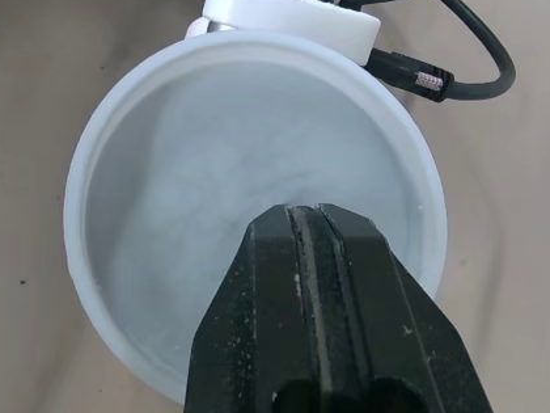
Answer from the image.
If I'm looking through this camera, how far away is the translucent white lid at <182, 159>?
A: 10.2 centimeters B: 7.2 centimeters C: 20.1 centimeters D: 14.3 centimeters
A
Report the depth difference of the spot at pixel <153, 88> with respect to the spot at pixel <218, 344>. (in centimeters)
2.6 centimeters
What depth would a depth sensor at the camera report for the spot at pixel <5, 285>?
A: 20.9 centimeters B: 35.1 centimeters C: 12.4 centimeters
A
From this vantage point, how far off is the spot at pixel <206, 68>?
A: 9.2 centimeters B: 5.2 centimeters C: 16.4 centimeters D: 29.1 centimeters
A
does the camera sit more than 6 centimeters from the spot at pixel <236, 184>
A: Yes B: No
A
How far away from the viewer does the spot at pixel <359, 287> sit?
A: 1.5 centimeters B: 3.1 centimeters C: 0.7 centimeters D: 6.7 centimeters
D
